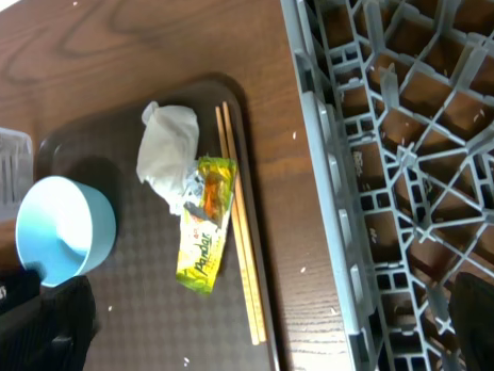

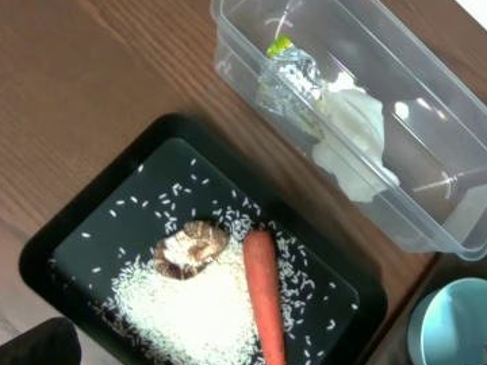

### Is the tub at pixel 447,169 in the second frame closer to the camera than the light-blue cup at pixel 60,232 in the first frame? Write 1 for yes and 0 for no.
0

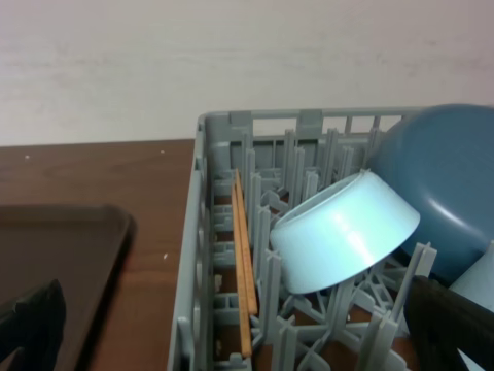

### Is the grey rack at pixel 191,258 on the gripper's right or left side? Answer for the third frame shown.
left

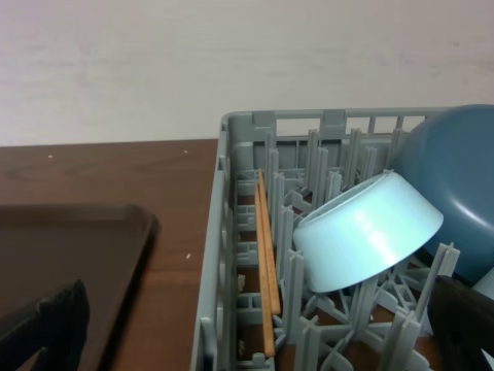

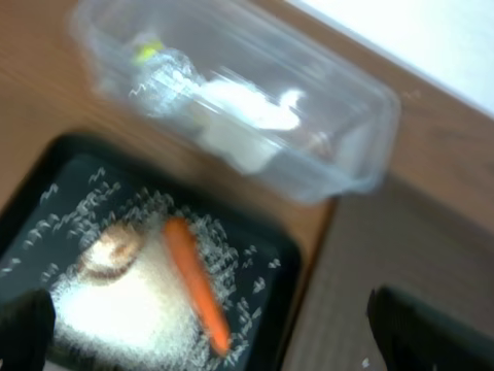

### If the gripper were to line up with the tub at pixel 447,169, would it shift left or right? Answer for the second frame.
right

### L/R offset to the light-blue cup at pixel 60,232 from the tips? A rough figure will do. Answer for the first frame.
270 mm to the left

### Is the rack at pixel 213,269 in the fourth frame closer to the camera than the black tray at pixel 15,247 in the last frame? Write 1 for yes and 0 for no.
1

